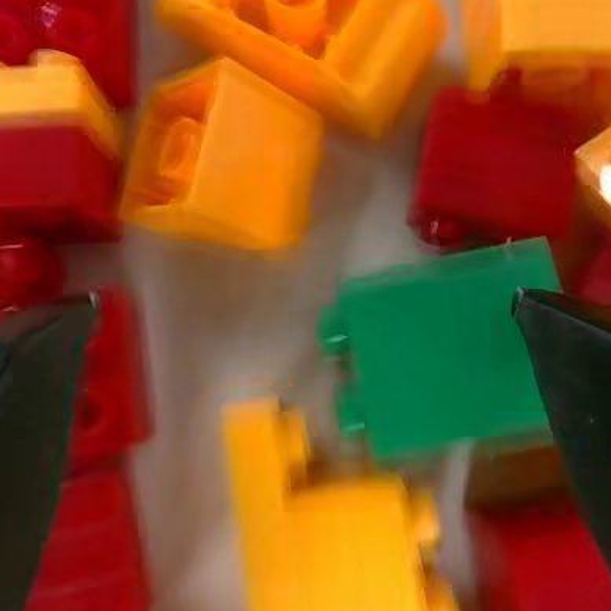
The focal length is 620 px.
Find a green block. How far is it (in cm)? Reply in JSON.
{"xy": [426, 340], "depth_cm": 10.3}
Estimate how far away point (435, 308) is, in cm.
10.4
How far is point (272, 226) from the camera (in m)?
0.116
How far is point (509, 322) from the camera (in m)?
0.102
